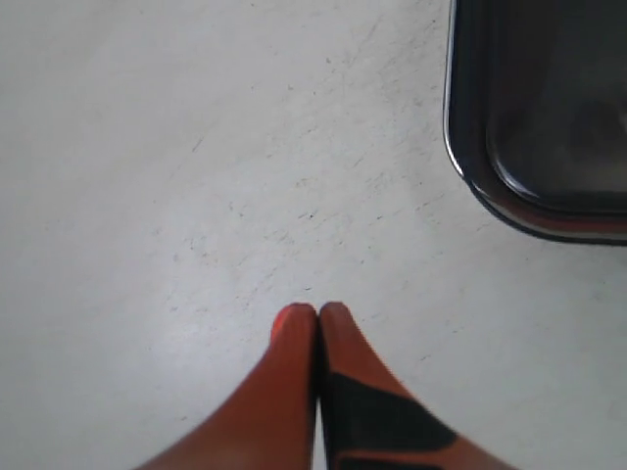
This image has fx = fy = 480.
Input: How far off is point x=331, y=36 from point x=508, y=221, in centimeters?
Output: Roughly 15.8 centimeters
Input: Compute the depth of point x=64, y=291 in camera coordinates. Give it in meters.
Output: Roughly 0.345 meters
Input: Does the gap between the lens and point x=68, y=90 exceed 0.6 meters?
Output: Nope
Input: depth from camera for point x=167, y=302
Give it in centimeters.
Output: Roughly 31.5 centimeters
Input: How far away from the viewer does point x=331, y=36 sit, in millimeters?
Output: Roughly 292 millimeters
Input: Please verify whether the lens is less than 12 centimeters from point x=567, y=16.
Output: Nope
